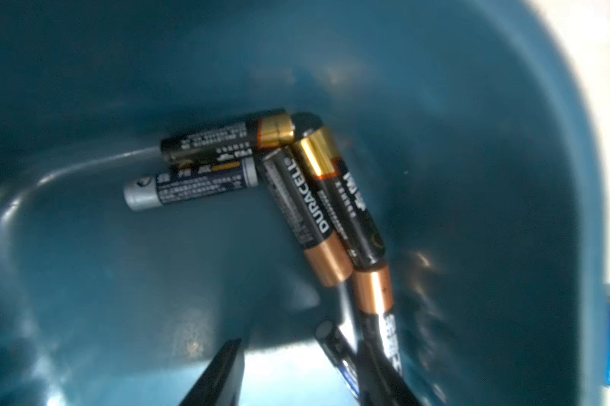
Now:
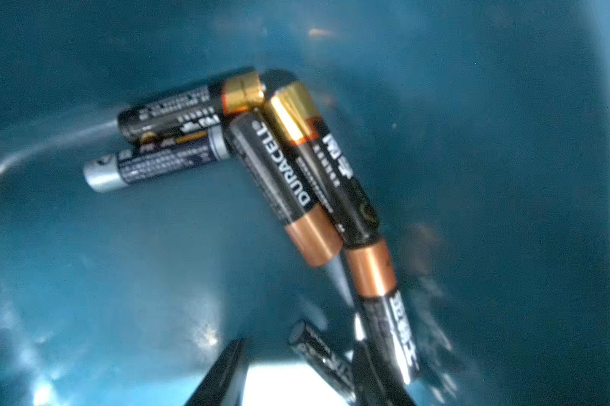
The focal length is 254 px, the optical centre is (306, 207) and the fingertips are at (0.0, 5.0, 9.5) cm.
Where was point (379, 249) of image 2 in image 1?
[383, 273]
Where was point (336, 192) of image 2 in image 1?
[351, 222]
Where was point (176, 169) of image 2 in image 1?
[210, 193]
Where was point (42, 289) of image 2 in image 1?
[63, 298]
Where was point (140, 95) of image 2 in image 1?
[180, 127]
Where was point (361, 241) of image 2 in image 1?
[368, 265]
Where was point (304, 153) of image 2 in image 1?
[326, 187]
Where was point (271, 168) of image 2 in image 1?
[296, 199]
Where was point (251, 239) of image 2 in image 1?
[266, 257]
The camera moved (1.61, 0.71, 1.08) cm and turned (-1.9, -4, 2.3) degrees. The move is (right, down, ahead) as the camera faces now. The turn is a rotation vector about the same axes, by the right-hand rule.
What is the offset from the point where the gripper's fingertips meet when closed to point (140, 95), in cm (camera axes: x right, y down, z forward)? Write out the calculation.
Match in image 1: (180, 127)
Lens distortion: small
Without the rotation = (180, 127) rotated by (1.9, 4, -2.3) degrees = (197, 125)
Shift in x = 197 - 140 = 57 px
Pixels from centre = 197 - 306 = -109 px
Depth = (focal length * move right - pixels from centre * move ahead) / shift = (254 * 1.61 - (-109) * 1.08) / 57 = (408.94 - (-117.72)) / 57 = 526.66 / 57 = 9.2 cm
Right of the camera: about -6.1 cm
Down from the camera: about -3.8 cm
Offset = (right, down, depth) - fingertips = (-6.1, -3.8, 9.2) - (0.0, 5.0, 9.5) = (-6.1, -8.8, -0.3) cm
Would the fingertips close on that exact spot? no
